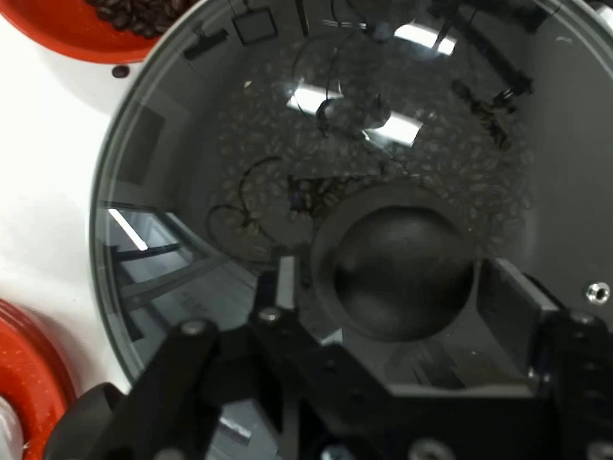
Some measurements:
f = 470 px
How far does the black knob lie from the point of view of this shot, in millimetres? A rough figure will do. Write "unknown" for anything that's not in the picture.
158 millimetres
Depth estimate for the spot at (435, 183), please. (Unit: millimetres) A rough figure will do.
279 millimetres
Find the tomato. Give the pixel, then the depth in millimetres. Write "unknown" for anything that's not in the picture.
unknown
